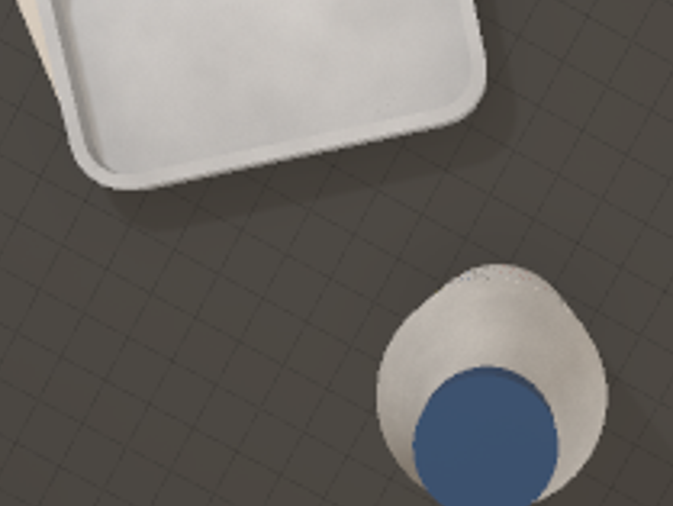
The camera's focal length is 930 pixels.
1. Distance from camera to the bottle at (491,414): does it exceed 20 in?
no
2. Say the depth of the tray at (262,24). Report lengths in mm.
The camera is 389 mm from the tray at (262,24).
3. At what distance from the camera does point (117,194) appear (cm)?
It's 40.7 cm away.
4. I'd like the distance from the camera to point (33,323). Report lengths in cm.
About 41.5 cm from the camera.
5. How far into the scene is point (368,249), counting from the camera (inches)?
15.3 in.
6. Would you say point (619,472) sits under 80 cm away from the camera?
yes
